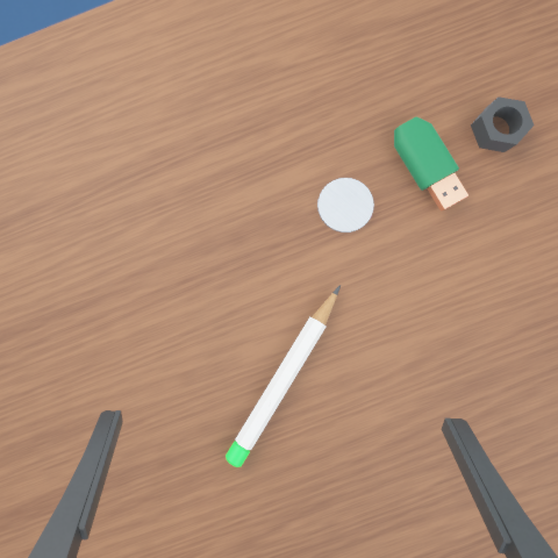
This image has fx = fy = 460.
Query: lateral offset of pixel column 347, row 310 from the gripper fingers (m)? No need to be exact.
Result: Maybe 0.04 metres to the right.
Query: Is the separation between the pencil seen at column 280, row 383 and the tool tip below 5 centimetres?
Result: no
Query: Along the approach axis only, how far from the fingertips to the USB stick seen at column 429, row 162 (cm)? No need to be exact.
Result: 11 centimetres in the pointing direction.
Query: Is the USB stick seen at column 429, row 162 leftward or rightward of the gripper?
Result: Going by the photo, right.
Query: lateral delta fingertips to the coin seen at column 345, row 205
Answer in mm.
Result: 35 millimetres to the right or so.
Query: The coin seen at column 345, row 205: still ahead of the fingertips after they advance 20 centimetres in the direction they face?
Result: no
